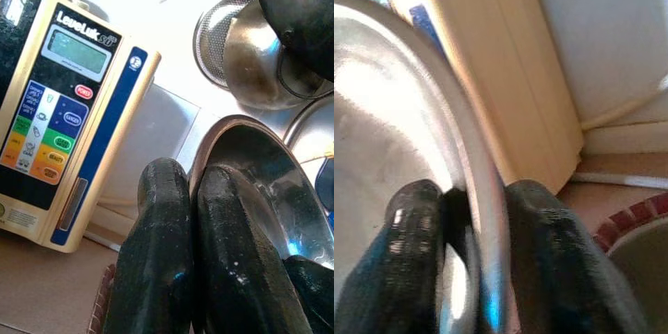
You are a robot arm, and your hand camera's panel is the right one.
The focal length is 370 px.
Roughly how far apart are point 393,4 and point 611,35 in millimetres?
218

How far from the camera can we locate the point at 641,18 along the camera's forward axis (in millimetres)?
367

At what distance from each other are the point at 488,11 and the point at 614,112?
7.39 inches

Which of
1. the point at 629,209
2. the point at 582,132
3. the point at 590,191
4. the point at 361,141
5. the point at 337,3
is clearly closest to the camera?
the point at 337,3

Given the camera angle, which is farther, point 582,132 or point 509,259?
point 582,132

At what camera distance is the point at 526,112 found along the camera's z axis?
350 mm

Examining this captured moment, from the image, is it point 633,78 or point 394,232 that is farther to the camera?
point 633,78

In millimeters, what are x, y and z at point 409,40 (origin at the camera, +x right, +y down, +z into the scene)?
(-24, -34, 96)

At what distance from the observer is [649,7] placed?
359mm

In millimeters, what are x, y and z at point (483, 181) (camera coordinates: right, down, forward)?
(-4, 3, 78)

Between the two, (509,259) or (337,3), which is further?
(337,3)

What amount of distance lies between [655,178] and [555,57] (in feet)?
0.53

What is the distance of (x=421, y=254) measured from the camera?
65mm

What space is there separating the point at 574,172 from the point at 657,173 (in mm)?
86

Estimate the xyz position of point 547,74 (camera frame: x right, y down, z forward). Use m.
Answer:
(0.046, -0.094, 0.386)

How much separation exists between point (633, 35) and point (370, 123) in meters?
0.32

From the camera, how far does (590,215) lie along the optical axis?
368 mm

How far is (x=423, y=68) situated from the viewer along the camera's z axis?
0.300 feet

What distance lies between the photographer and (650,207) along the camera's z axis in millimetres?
352

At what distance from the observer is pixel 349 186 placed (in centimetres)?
13.4

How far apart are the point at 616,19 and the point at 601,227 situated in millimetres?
203

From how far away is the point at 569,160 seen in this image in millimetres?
401

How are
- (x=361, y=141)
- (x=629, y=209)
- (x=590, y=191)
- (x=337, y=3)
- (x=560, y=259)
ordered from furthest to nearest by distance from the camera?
(x=590, y=191) > (x=629, y=209) > (x=361, y=141) > (x=337, y=3) > (x=560, y=259)
